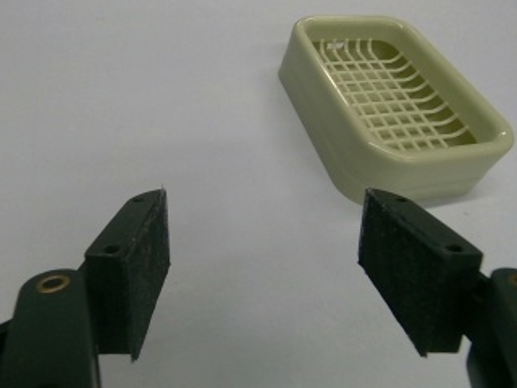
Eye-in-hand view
Question: The green soap dish at <411, 136>: how wide?
Answer: About 0.129 m.

